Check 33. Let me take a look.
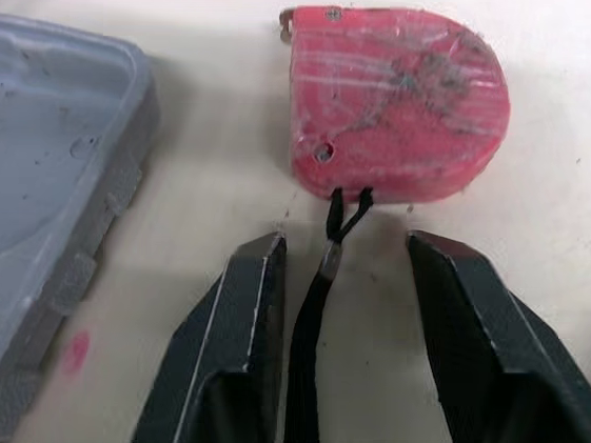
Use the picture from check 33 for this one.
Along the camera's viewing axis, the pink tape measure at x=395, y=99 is 10 centimeters out.
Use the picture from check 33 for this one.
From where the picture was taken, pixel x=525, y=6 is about 14 centimeters away.
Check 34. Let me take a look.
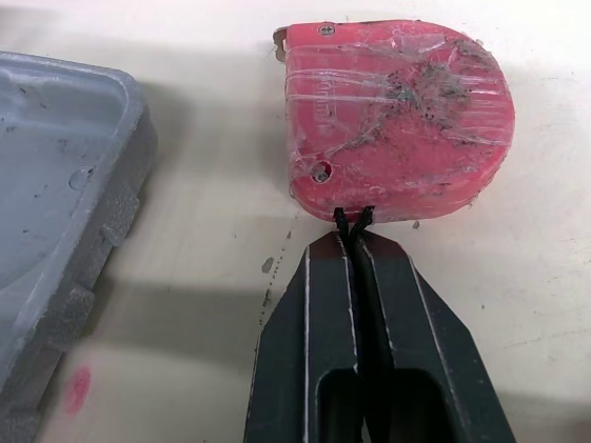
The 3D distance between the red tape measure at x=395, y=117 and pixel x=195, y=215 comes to 6 centimeters.
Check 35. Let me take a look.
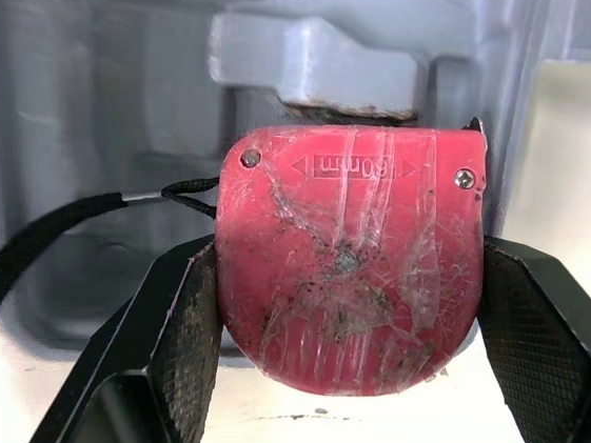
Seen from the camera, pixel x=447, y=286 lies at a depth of 8 centimeters.
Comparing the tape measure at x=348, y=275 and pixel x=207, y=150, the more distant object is pixel x=207, y=150.
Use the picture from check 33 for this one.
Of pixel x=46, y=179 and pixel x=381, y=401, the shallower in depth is pixel x=381, y=401.
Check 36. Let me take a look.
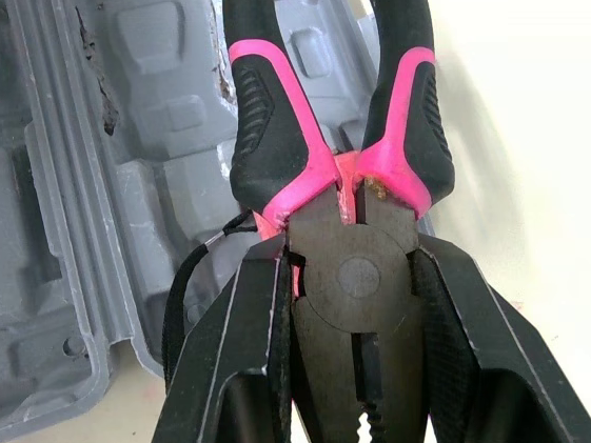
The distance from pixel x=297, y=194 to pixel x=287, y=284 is 2 centimeters.
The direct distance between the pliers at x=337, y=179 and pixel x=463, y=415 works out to 5 centimeters.
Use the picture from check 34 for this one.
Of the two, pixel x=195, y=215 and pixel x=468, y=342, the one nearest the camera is pixel x=468, y=342.
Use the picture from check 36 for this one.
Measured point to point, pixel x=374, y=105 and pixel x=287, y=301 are 5 centimeters apart.
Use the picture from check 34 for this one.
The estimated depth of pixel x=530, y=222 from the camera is 10 centimeters.
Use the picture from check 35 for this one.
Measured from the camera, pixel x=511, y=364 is 8 centimeters away.
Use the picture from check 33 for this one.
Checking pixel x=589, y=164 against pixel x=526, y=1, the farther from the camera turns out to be pixel x=526, y=1.
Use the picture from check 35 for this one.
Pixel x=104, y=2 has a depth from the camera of 9 centimeters.
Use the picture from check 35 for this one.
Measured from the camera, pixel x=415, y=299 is 8 centimeters away.
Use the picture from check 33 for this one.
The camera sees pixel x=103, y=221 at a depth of 10 centimeters.
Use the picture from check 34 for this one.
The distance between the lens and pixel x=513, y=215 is 10 centimeters.
